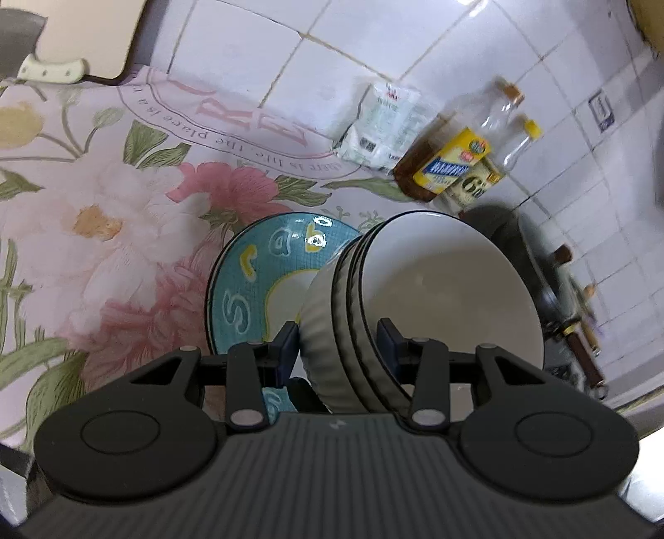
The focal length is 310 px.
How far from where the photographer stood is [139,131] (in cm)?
26.9

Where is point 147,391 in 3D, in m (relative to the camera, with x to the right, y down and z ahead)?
(-0.048, 0.034, 0.063)

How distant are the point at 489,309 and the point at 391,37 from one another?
36.3cm

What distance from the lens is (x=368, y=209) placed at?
0.427 metres

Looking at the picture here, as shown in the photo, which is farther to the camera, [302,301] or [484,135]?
[484,135]

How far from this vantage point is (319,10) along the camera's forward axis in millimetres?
292

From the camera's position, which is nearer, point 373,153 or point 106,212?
point 106,212

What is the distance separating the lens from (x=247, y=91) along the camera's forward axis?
15.09 inches

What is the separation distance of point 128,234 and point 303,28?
31.7cm

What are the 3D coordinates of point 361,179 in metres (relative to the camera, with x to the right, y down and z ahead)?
(0.039, -0.117, 0.451)

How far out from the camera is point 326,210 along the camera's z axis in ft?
1.232

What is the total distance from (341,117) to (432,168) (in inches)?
6.47

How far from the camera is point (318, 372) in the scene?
0.121m

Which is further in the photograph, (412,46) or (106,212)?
(412,46)

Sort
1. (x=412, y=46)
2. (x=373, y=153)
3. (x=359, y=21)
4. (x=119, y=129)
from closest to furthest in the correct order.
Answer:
(x=119, y=129)
(x=359, y=21)
(x=412, y=46)
(x=373, y=153)

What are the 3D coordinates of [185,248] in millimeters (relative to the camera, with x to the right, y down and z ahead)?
(-130, -8, 248)

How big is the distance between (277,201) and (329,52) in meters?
0.219

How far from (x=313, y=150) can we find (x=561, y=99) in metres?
0.462

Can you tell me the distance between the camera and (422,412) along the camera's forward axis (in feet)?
0.204

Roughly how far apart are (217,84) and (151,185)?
207mm

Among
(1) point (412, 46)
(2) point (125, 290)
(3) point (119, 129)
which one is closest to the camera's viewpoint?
(2) point (125, 290)

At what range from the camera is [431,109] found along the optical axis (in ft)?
1.363

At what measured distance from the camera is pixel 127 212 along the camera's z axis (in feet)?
0.745
